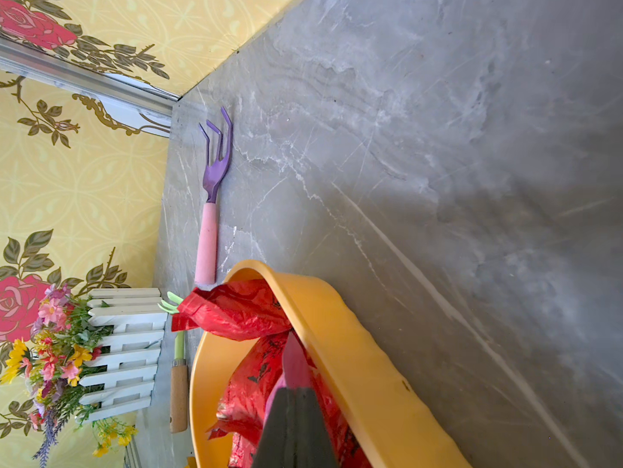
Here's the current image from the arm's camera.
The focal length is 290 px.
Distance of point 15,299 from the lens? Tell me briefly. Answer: Point 15,299 sits 51.1cm from the camera.
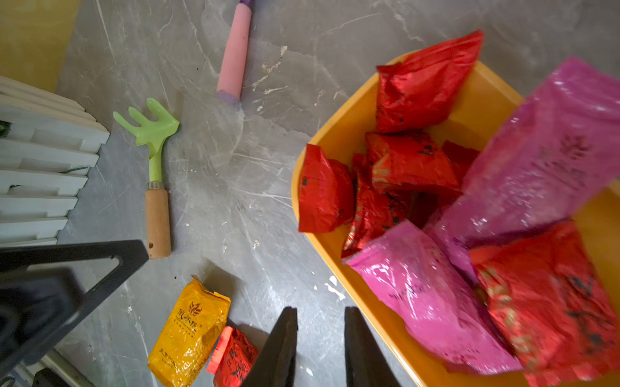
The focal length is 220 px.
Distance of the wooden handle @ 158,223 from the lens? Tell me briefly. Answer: The wooden handle @ 158,223 sits 26.7cm from the camera.
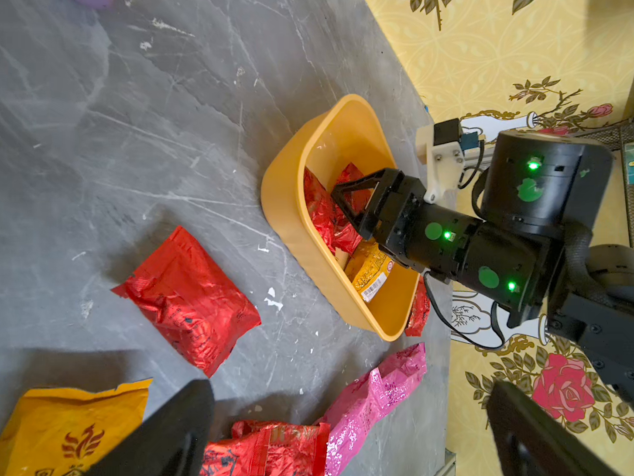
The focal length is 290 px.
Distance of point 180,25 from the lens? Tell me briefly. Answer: Point 180,25 sits 22.6cm from the camera.
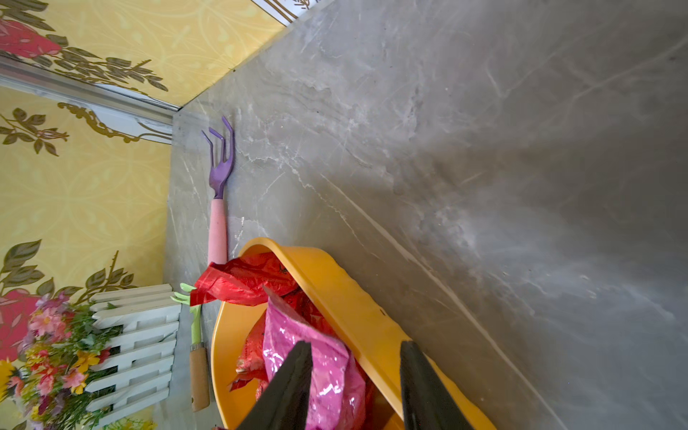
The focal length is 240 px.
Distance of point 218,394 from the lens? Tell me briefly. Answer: Point 218,394 sits 22.5cm from the camera.
